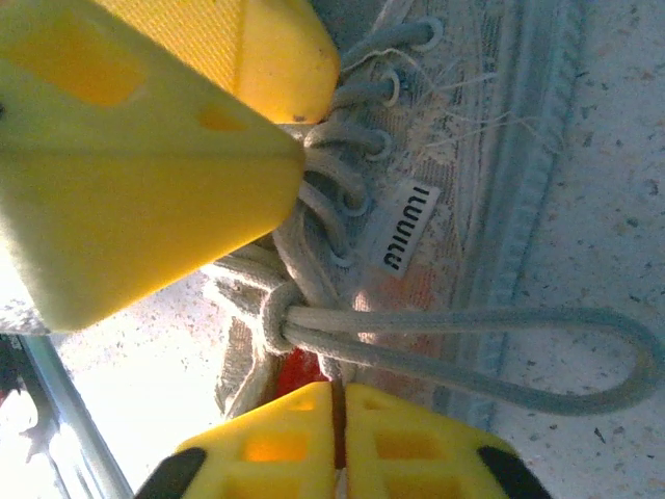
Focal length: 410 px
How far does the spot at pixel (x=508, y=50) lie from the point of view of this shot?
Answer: 9.6 cm
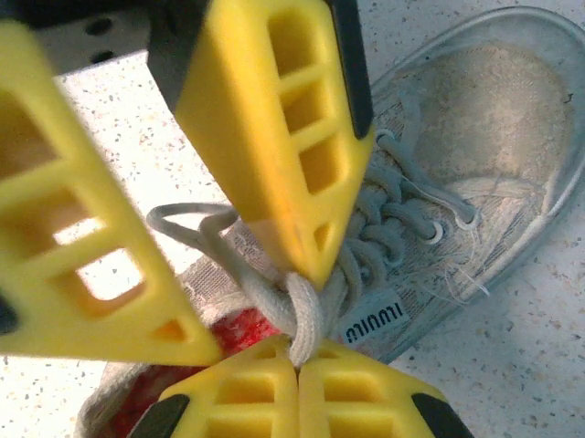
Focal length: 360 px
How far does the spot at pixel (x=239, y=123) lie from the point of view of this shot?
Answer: 7.3 cm
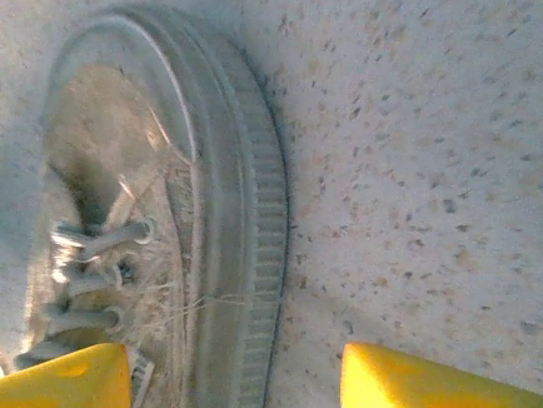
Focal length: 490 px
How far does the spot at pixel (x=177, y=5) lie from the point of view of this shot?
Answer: 22.1 cm
